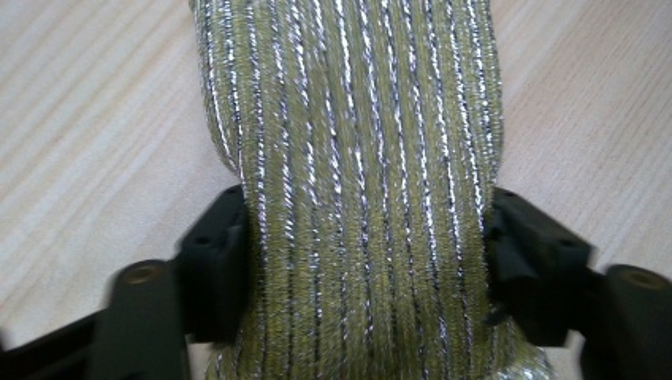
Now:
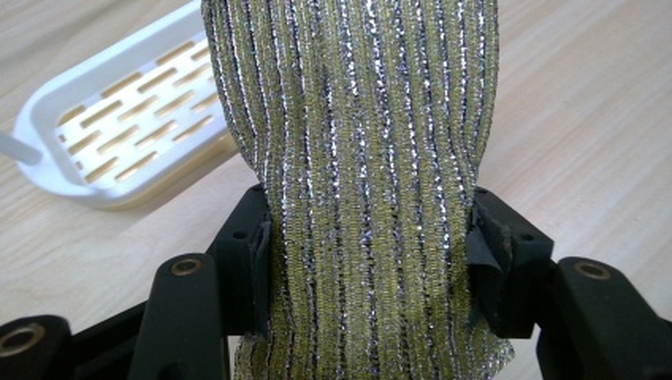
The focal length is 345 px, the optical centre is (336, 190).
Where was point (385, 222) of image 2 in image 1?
moved
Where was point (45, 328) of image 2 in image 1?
on the gripper
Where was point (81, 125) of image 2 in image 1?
out of view
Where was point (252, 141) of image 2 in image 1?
moved
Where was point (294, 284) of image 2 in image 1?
moved
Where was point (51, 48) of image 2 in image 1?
out of view
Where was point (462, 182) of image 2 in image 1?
moved
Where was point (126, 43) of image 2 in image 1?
out of view
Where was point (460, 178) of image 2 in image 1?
moved
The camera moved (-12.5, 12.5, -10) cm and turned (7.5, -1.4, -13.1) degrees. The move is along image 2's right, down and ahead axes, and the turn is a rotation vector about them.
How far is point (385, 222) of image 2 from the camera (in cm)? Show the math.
Match in image 1: it moved, so can't triangulate
Depth ~ 7.8 cm
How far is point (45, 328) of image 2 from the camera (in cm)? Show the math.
Match in image 1: it moves with the camera, so can't triangulate
Depth ~ 5.5 cm
